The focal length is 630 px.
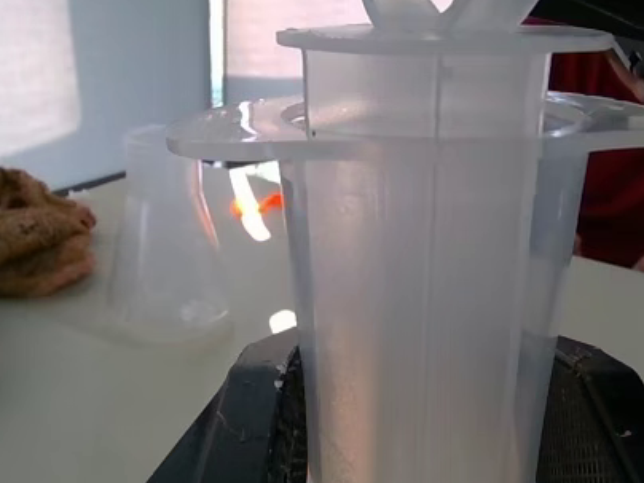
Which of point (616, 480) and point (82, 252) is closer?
point (616, 480)

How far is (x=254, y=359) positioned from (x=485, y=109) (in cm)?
4.3

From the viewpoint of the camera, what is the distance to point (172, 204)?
409mm

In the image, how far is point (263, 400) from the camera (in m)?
0.07

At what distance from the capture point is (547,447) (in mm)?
85

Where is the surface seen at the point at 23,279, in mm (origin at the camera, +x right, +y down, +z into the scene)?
(-213, 28, 459)

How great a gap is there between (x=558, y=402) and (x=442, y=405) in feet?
0.05

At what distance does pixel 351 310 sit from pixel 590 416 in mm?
30

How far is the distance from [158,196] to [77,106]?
1.816ft

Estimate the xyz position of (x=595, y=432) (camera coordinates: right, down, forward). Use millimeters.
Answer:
(30, 21, 66)

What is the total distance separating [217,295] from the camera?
1.452 ft

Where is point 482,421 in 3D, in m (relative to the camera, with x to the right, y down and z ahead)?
(0.021, 0.024, 0.080)

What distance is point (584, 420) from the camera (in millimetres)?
70

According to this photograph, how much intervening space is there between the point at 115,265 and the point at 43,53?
0.53m

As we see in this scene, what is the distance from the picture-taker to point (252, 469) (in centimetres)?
6.2

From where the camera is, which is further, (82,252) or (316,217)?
(82,252)

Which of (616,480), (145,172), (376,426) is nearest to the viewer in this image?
(616,480)

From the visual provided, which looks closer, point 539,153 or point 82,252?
point 539,153

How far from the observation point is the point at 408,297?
74 millimetres

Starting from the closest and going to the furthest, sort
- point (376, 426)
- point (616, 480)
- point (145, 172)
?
1. point (616, 480)
2. point (376, 426)
3. point (145, 172)

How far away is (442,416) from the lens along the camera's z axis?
0.08 meters

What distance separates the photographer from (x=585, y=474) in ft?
0.23
